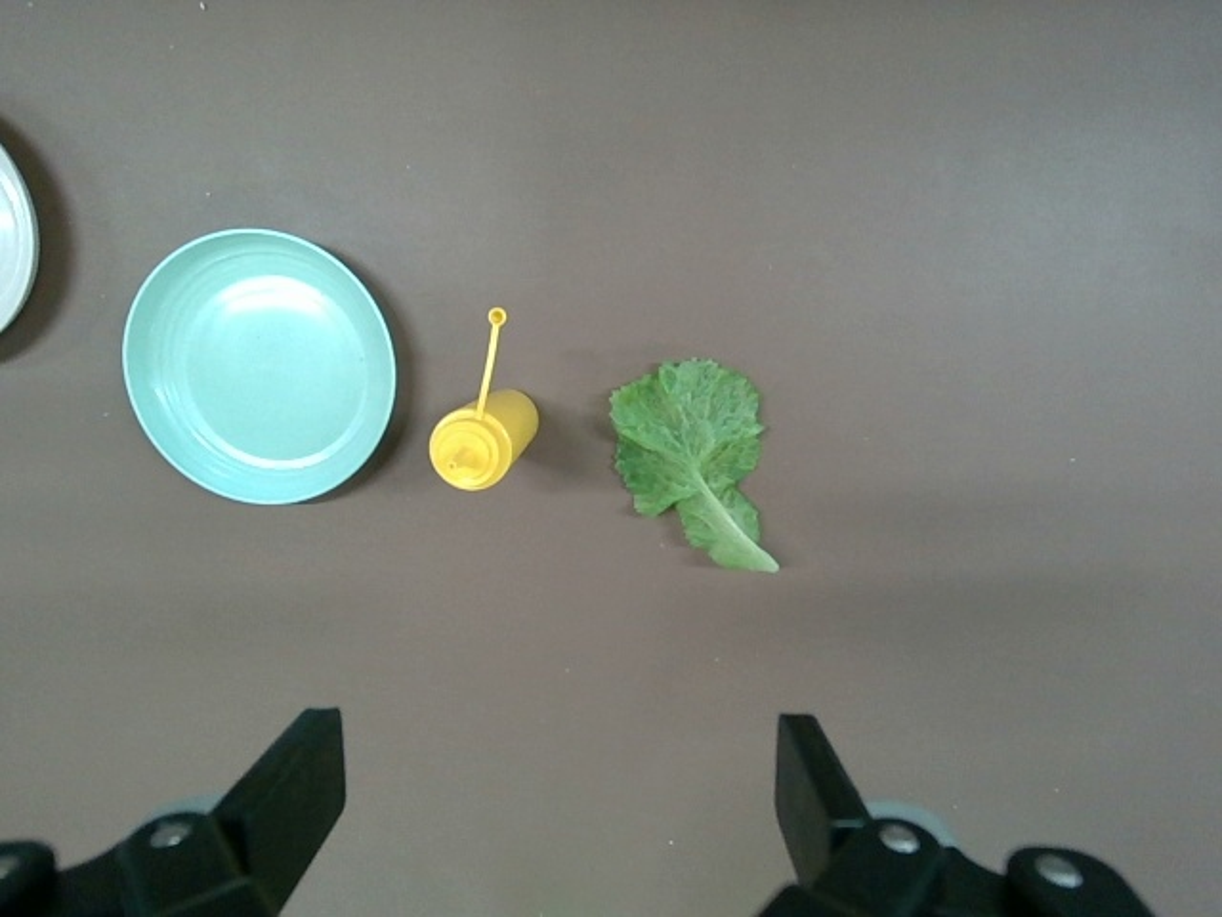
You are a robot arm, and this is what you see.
Query: How far does the green lettuce leaf at [684, 421] lie from the point of view of this shot?
Result: 0.543 metres
Query: Can the hand, opened 0.4 metres, get around the mint-green plate at [256, 342]? Write 1 for yes and 0 for no.
Result: 1
Query: Tell me how far it is between the yellow squeeze bottle at [482, 438] and the green lettuce leaf at [684, 421].
Result: 0.182 metres
